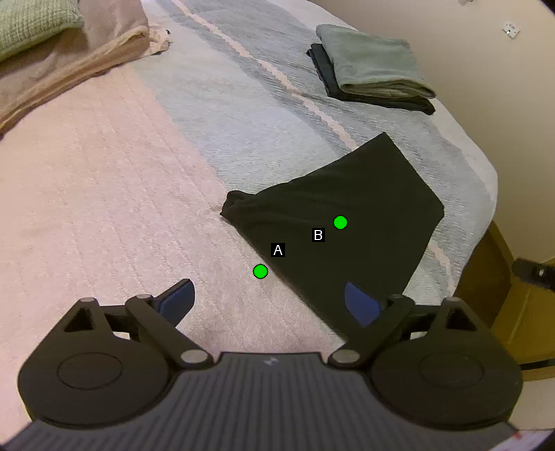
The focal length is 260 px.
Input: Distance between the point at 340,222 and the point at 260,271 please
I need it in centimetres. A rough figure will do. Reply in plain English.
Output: Between the point at 340,222 and the point at 260,271, the distance is 12 cm.
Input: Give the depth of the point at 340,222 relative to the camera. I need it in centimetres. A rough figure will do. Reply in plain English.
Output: From the viewpoint of this photo, the point at 340,222 is 34 cm away.
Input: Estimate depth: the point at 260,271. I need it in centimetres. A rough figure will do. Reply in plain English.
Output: From where the picture was taken, the point at 260,271 is about 34 cm away.
